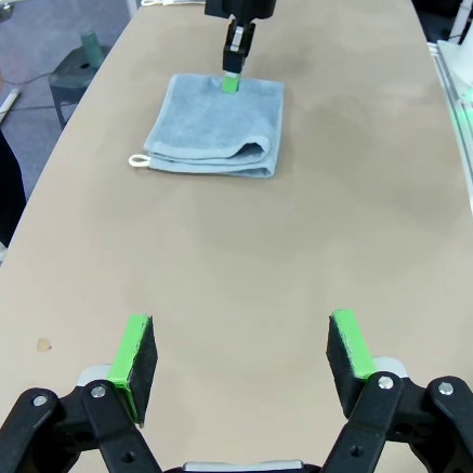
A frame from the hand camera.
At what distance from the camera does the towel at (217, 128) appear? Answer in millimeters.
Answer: 539 mm
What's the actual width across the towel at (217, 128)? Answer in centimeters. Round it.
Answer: 18 cm
